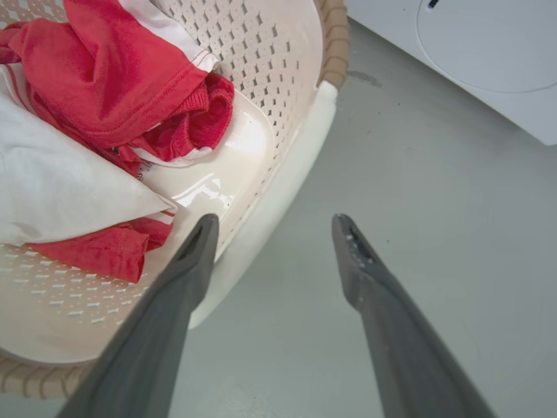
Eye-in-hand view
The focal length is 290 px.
1. The point at 56,246 — depth?
The depth is 7.9in.
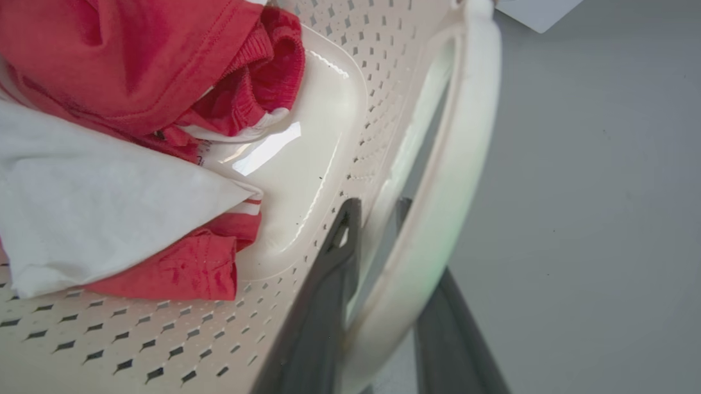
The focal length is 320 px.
2. The point at 645,351 — depth?
The depth is 16.3in.
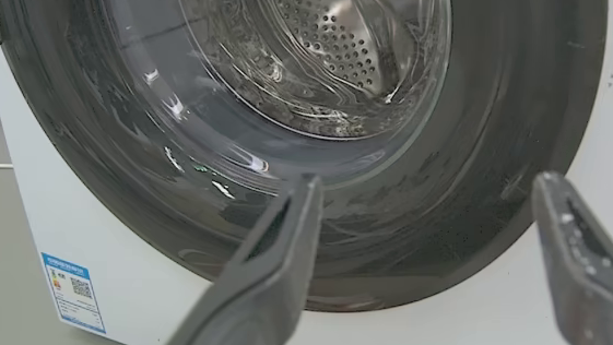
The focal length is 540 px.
3. The point at 358,269 — depth?
The depth is 17.4in.
